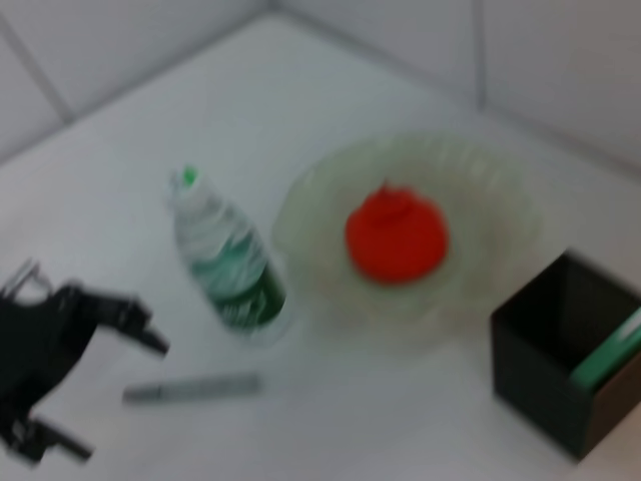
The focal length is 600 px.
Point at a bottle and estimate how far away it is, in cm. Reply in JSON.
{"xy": [223, 255], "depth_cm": 42.0}
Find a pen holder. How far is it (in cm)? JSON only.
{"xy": [571, 308], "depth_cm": 39.7}
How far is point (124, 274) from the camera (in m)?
0.599
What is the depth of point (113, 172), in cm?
71.4
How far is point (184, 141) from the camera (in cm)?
72.7
